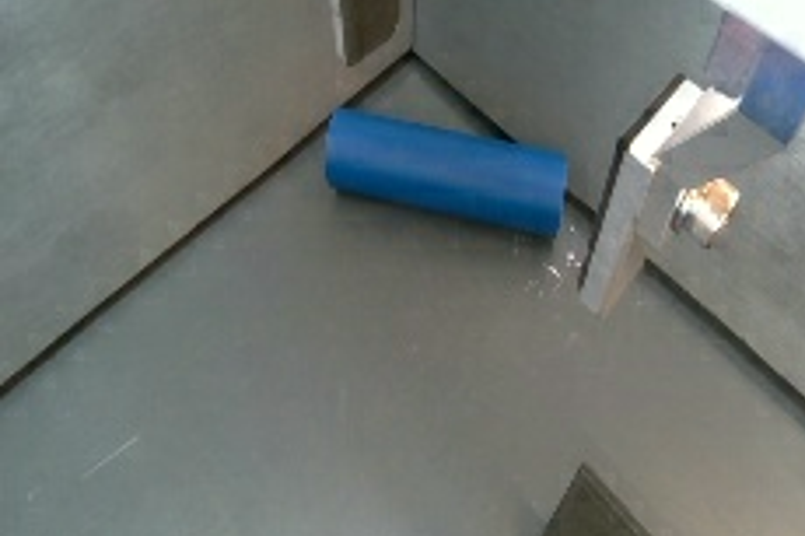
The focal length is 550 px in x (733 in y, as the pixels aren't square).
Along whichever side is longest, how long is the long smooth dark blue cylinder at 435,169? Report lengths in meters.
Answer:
0.145 m
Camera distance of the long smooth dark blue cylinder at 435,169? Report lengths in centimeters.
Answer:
33.6 cm
